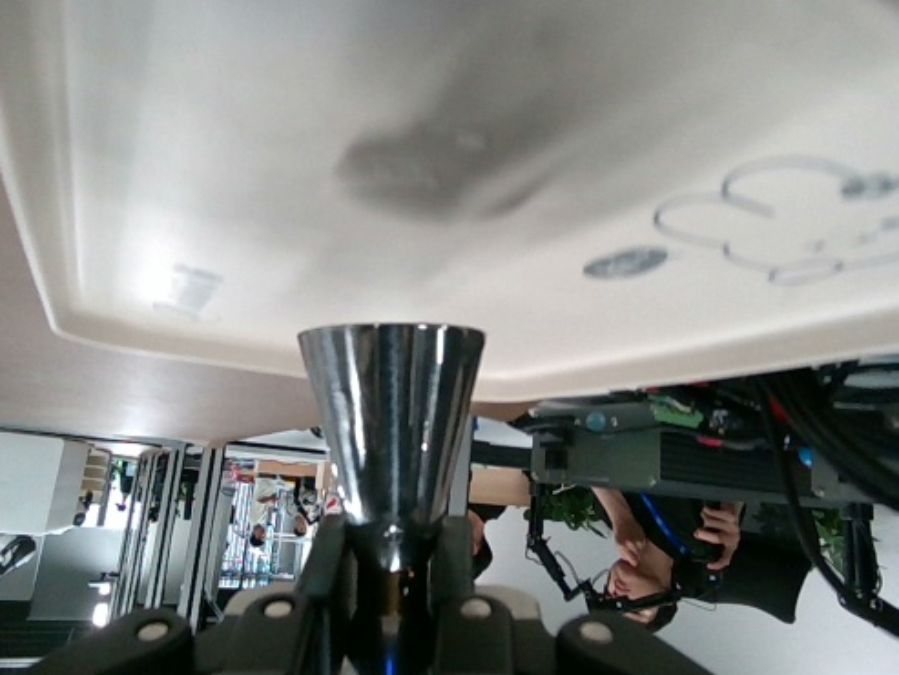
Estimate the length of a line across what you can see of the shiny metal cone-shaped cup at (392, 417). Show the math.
Actual size: about 4.6 cm
Opposite edges: (392, 325), (392, 571)
Size in pixels = 571 - 325 = 246 px
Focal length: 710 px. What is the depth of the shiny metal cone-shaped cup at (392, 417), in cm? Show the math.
Depth = focal length * actual size / size in pixels = 710 * 4.6 / 246 = 13.3 cm
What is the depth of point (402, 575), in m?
0.13
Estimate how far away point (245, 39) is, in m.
0.10
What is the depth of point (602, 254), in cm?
18.2
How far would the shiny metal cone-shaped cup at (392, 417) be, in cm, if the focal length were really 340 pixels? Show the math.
Depth = focal length * actual size / size in pixels = 340 * 4.6 / 246 = 6.4 cm
